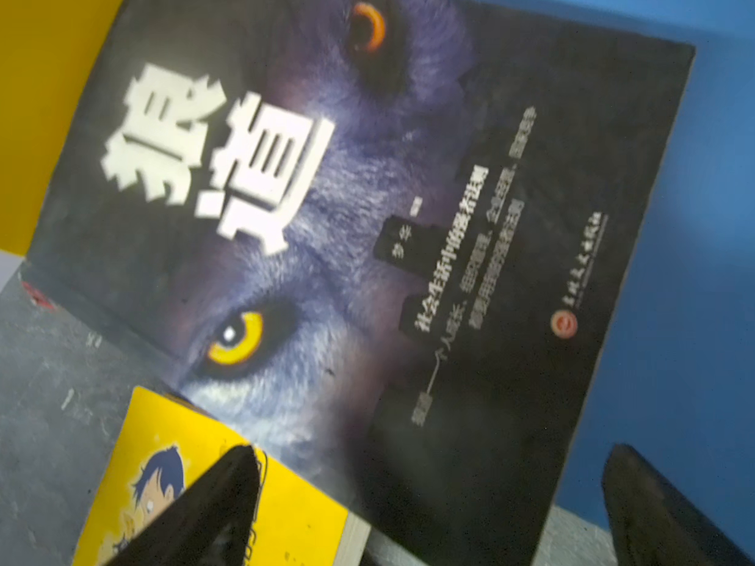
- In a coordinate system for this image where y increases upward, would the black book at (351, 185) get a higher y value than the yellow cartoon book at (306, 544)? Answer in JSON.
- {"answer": "yes"}
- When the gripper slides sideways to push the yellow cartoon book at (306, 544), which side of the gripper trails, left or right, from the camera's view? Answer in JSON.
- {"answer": "right"}
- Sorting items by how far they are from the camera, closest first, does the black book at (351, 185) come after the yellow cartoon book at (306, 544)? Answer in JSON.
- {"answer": "no"}
